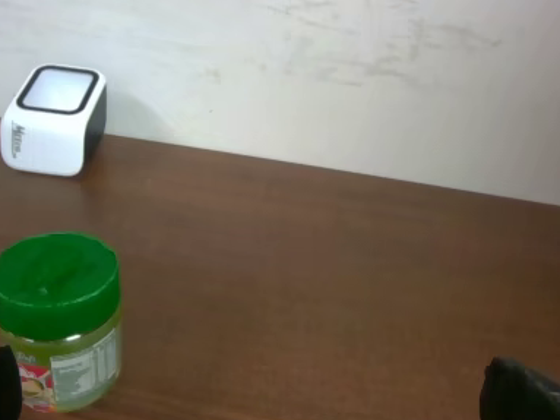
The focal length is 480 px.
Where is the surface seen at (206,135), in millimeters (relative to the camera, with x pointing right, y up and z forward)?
(-98, 98, 623)

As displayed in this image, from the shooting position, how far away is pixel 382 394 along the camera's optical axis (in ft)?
1.06

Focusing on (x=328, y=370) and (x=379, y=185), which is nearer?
(x=328, y=370)

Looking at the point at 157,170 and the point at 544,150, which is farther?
the point at 544,150

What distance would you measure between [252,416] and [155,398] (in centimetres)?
6.0

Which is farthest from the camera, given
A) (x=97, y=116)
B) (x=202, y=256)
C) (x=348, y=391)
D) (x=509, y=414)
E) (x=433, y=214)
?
(x=433, y=214)

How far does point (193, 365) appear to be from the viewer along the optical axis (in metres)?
0.31

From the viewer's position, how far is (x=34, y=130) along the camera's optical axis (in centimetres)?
47.6

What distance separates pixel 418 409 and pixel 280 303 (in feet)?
0.41

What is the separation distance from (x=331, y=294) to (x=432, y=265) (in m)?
0.13

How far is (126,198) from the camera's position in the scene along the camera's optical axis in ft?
1.60

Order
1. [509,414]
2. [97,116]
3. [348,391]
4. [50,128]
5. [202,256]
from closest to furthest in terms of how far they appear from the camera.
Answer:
[509,414], [348,391], [202,256], [50,128], [97,116]

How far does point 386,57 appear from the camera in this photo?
1.867ft

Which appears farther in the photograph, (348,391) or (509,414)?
(348,391)

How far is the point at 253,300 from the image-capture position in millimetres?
381

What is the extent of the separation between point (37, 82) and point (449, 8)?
471 millimetres

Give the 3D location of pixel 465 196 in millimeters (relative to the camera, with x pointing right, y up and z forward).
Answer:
(237, 17, 631)

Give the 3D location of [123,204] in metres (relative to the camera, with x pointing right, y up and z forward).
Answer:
(-0.161, 0.006, 0.475)

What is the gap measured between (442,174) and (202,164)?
1.027 feet

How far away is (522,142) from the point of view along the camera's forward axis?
0.62m

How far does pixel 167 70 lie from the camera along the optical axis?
582 millimetres

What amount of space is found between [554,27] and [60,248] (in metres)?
0.56

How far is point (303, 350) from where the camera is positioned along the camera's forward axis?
344 mm
